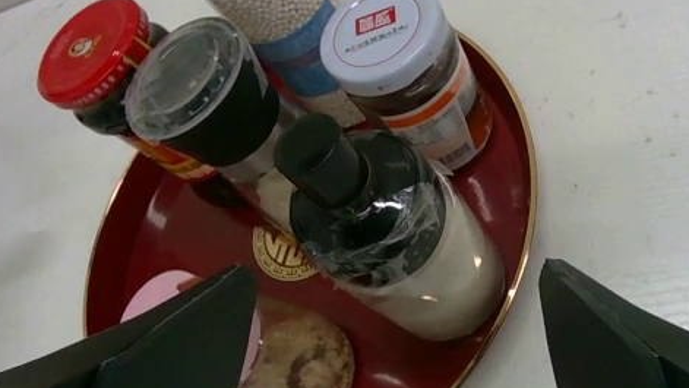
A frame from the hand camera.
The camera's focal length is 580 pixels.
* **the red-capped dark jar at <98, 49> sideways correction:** 147 mm left
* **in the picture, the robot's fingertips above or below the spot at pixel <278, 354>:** Above
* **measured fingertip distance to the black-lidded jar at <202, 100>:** 132 mm
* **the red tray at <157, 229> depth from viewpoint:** 404 mm
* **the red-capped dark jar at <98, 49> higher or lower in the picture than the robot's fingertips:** Higher
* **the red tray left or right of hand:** Left
